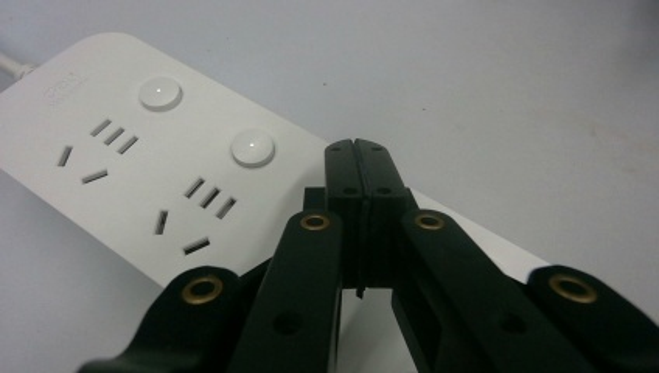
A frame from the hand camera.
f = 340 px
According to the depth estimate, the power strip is 109 millimetres from the camera.
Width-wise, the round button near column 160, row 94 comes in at 15 millimetres.
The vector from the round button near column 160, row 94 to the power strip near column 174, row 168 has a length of 31 millimetres.
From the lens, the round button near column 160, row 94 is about 121 millimetres away.
